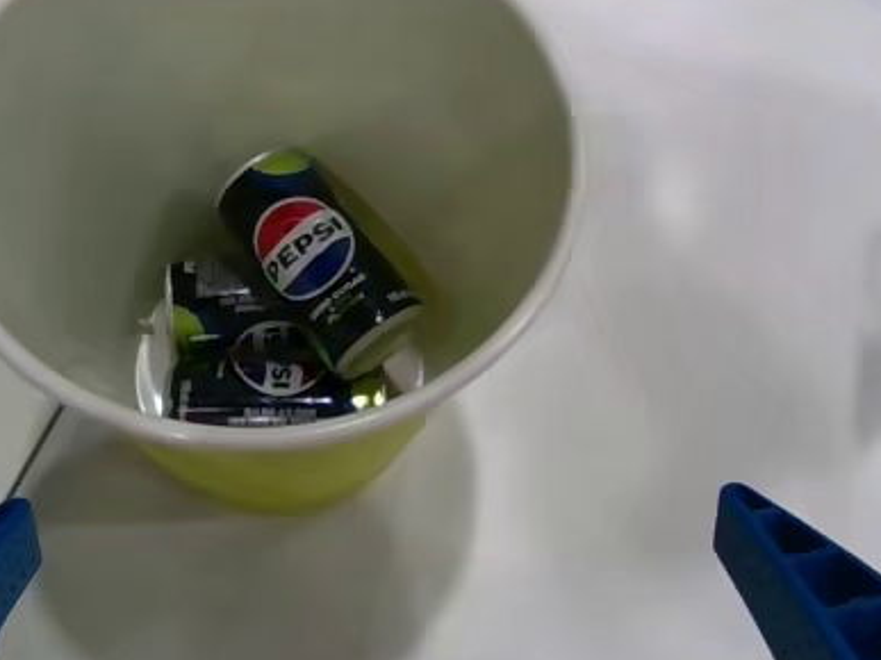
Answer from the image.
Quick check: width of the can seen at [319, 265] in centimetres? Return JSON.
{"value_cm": 4.9}
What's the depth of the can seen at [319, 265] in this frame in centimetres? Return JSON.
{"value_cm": 40.1}
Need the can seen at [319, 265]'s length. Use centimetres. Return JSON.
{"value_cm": 11.2}
